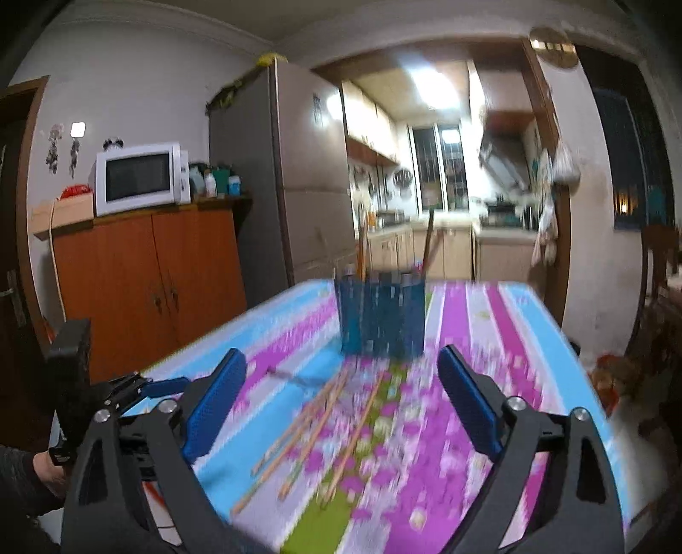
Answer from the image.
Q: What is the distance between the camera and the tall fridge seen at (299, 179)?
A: 1097 mm
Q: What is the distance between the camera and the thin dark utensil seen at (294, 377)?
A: 390 mm
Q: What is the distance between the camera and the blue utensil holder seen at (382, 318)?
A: 389 mm
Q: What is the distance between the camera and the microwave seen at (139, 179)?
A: 675 mm
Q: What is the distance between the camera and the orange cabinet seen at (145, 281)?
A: 744 mm
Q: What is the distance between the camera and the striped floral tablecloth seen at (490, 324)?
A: 475 mm
